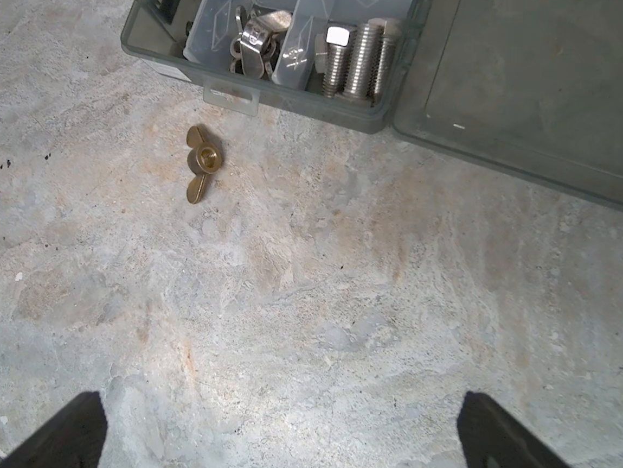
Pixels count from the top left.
In the camera image, the hinged lid located at (593, 40) is present on which side of the brass wing nut located at (201, 162): left or right?
right
Taking x to grow rightward, would the offset dx = x_object - x_centre for the brass wing nut located at (201, 162) be negative or positive?
negative
